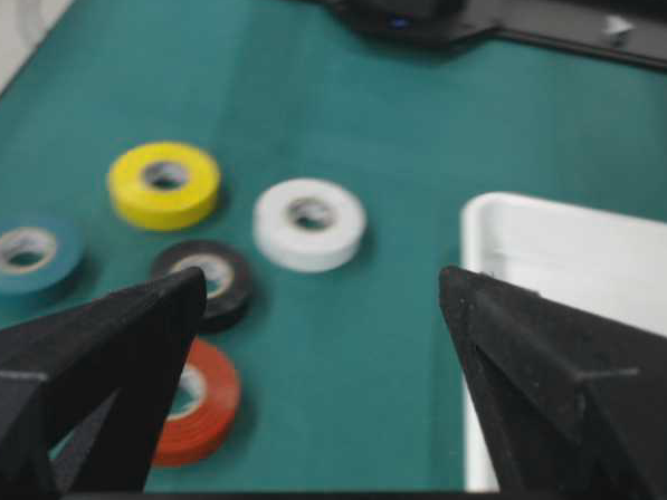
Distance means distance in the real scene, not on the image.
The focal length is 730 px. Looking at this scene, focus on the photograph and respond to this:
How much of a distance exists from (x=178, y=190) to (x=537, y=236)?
25.7cm

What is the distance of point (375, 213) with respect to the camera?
54.3 centimetres

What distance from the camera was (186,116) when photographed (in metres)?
0.590

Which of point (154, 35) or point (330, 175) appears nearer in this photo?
point (330, 175)

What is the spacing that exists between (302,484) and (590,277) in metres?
0.270

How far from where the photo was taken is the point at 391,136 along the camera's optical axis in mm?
611

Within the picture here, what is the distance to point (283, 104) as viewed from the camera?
62.0 centimetres

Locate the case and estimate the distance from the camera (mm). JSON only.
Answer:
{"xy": [610, 267], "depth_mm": 530}

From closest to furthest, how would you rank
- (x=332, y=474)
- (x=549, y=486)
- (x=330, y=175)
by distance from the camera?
(x=549, y=486) < (x=332, y=474) < (x=330, y=175)

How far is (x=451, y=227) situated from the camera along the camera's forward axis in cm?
54.4

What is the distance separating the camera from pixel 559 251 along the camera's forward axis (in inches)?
20.75

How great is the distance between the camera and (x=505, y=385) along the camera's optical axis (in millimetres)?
127

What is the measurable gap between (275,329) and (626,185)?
33.8 centimetres

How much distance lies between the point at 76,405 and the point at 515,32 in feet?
2.377

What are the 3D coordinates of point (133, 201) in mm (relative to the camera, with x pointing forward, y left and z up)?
(491, 135, 33)

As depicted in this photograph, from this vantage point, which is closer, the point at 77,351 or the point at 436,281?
the point at 77,351

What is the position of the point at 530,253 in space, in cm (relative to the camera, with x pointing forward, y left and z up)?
(52.9, -14.4, -0.3)

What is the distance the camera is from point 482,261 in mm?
489
